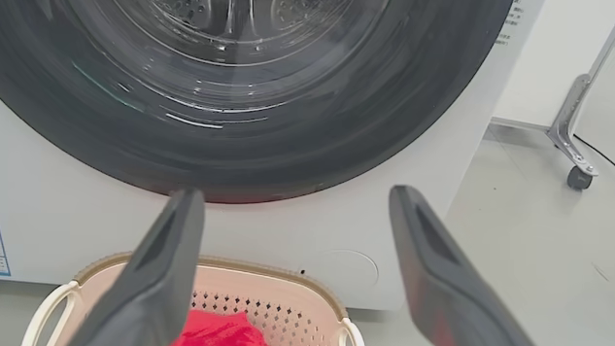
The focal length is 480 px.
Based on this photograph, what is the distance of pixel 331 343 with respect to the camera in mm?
502

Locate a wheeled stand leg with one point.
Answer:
(574, 156)

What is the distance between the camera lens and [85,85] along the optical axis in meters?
0.408

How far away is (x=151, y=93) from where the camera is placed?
427 millimetres

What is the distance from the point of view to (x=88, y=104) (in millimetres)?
414

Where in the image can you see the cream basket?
(298,306)

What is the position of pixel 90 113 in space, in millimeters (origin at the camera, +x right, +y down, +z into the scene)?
(-194, -54, 418)

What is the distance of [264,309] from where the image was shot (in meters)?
0.530

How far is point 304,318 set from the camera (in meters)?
0.524

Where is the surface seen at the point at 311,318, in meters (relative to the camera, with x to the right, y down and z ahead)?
(0.005, 0.156, 0.522)

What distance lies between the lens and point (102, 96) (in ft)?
1.364

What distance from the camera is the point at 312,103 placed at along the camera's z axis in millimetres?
444
